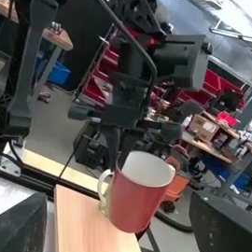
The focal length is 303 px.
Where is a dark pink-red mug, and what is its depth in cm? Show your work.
Pixel: (141, 204)
Edges: (114, 226), (154, 155)
Apparent size = √((154 - 114)² + (226 - 155)²) = 81 px
True size ≈ 14.3 cm
Distance from the camera = focal length · true size / apparent size = 303 · 14.3 / 81 = 53.5 cm
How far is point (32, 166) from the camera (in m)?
0.74
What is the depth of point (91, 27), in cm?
369.9
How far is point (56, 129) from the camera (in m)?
3.43
